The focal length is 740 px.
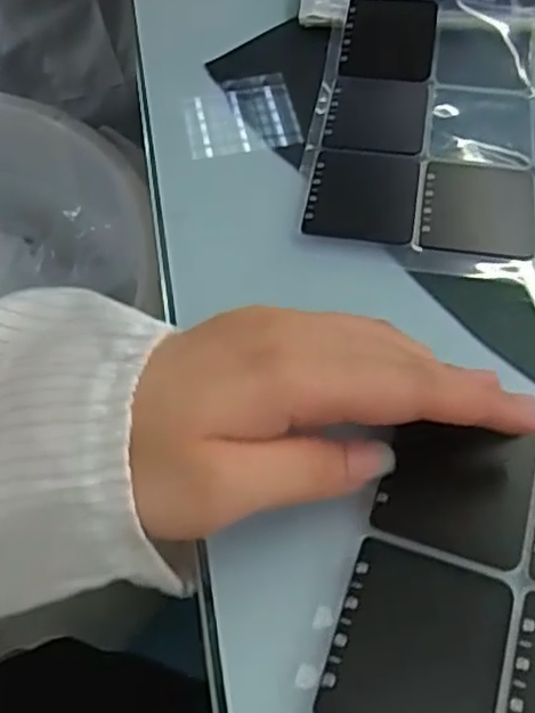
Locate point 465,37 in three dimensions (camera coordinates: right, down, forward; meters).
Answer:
(0.111, -0.178, 0.392)

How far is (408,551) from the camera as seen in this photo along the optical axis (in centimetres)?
24.5

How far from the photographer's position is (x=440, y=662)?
0.746 ft

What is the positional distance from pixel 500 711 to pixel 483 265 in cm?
16.7

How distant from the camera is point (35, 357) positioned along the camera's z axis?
241 millimetres

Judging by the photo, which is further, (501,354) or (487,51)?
(487,51)

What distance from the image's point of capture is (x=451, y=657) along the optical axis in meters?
0.228

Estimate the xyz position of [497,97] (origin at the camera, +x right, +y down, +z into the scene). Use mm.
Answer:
(121, -136, 371)

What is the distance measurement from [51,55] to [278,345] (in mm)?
737

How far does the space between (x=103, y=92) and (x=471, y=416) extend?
2.469 feet

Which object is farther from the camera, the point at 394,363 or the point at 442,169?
the point at 442,169

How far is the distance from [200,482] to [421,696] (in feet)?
0.298

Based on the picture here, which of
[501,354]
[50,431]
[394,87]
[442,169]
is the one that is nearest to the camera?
[50,431]

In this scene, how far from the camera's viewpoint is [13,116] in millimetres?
712

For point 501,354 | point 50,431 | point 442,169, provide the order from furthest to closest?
1. point 442,169
2. point 501,354
3. point 50,431

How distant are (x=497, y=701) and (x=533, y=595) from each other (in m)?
0.033

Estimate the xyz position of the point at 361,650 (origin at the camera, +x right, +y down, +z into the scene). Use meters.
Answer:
(0.029, 0.088, 0.231)

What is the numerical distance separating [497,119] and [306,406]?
0.227 m

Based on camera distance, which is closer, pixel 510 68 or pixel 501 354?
pixel 501 354

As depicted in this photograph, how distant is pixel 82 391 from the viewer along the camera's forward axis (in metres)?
0.223

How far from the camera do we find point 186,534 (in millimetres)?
223

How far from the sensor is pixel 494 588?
0.775 ft

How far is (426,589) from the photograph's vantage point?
0.238 meters
